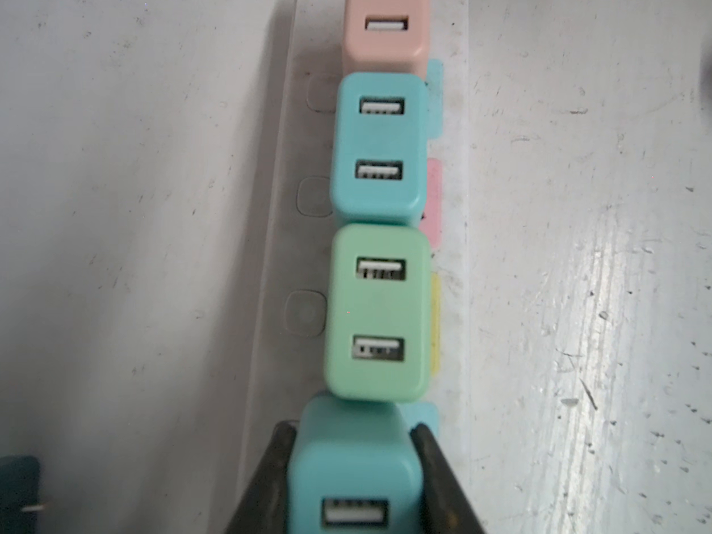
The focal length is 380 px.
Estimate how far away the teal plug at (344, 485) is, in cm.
7.0
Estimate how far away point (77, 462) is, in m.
0.158
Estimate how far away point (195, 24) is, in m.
0.207
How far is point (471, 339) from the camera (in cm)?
16.3
